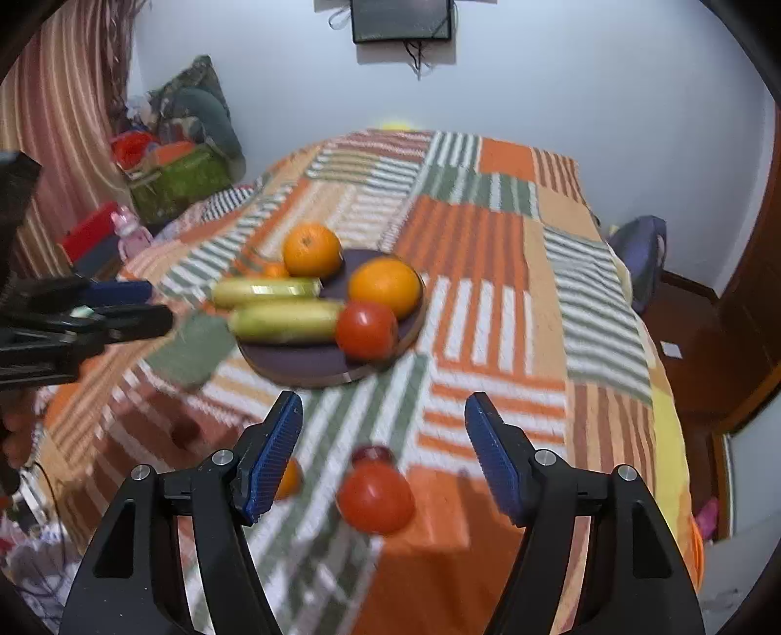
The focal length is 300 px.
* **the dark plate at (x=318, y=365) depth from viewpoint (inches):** 10.0
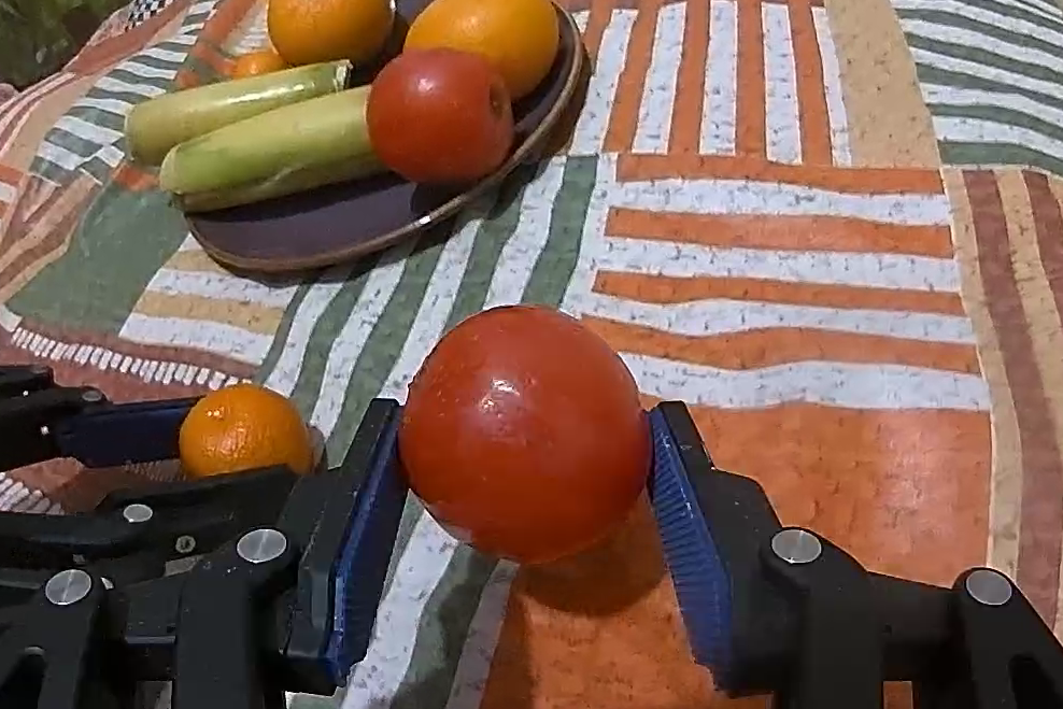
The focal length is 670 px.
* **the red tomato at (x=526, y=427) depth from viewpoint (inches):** 4.0
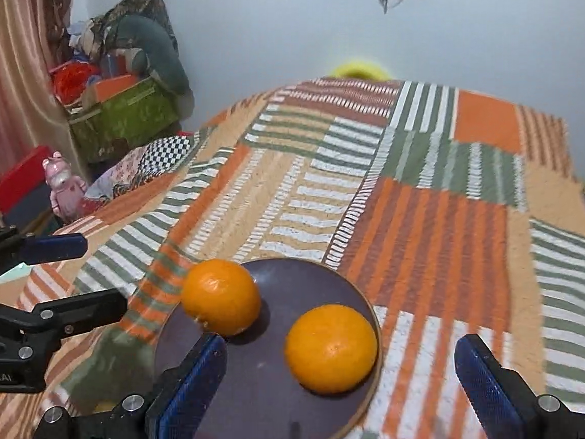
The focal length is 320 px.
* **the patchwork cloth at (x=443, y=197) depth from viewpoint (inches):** 14.4
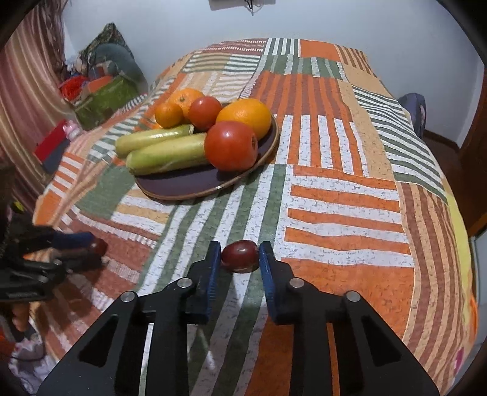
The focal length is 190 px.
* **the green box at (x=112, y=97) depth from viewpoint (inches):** 41.6
